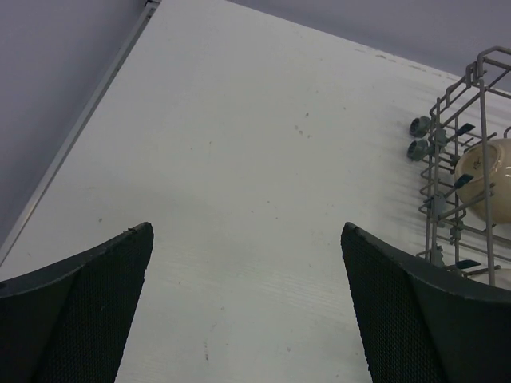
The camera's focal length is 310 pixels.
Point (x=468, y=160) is 3 in above the tabletop.
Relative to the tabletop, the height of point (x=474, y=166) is 4 in.
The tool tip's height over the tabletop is 10 in.
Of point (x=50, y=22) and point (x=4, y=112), point (x=4, y=112) is lower.
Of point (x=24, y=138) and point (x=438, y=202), point (x=438, y=202) is higher.
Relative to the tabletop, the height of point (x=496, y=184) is 4 in.
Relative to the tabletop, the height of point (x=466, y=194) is 3 in.
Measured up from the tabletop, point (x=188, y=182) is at 0 in.
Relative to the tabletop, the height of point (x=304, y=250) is 0 in.
